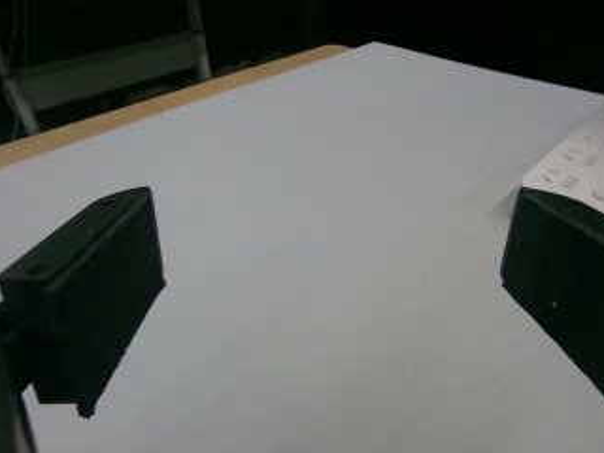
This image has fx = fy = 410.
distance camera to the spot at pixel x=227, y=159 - 40.8 cm
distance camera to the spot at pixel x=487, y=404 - 20.4 cm
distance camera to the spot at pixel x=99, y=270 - 7.4 cm
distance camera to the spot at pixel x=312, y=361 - 22.6 cm
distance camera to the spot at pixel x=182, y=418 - 20.2 cm
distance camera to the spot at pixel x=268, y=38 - 204.6 cm
